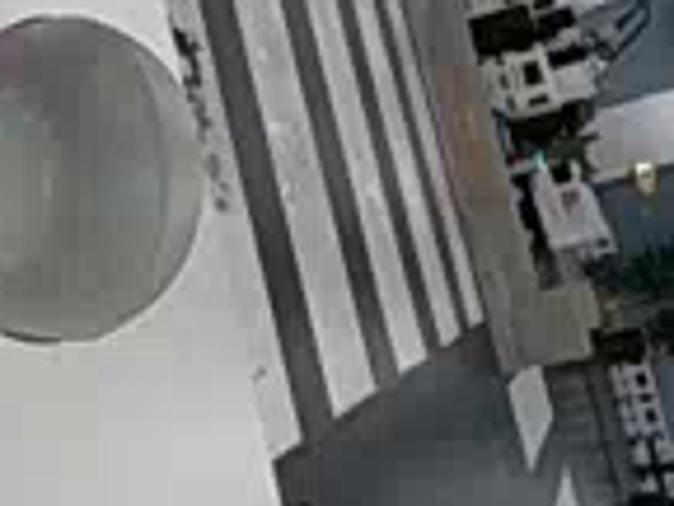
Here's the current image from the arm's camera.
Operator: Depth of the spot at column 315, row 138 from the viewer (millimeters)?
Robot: 3794mm.
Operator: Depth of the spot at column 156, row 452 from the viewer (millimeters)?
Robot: 503mm.
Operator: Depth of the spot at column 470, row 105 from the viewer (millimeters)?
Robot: 7340mm.
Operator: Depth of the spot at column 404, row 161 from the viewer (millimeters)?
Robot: 5342mm.
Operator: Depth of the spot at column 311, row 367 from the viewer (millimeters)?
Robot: 3140mm.
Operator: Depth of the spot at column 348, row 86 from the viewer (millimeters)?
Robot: 4521mm.
